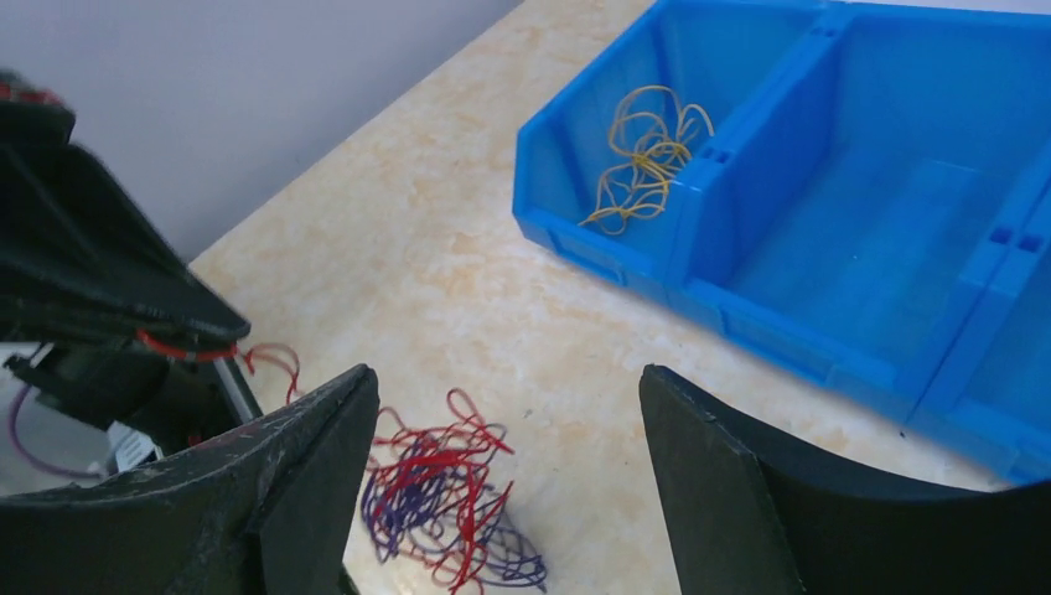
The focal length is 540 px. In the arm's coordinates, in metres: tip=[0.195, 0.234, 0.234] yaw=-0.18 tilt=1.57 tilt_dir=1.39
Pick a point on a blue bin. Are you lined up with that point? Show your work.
Blue bin: at (705, 48)
Where the gripper would land, going straight down: (637, 571)
Offset right in the image: about 0.129 m
Offset up in the image: about 0.391 m
Image right, in the arm's axes = (cos(yaw), sin(yaw)) = (cos(-0.18), sin(-0.18)) = (0.984, -0.179)
Image up, in the arm's axes = (-sin(yaw), cos(yaw)) = (0.179, 0.984)
Move = offset right * image right + offset up * image up = 0.129 * (0.984, -0.179) + 0.391 * (0.179, 0.984) = (0.197, 0.362) m
New position = tip + move = (0.195, 0.234) + (0.197, 0.362) = (0.392, 0.596) m
Distance to move = sqrt(0.197^2 + 0.362^2) = 0.412 m
Lined up (within 0.02 m)? 0.412 >= 0.02, so no
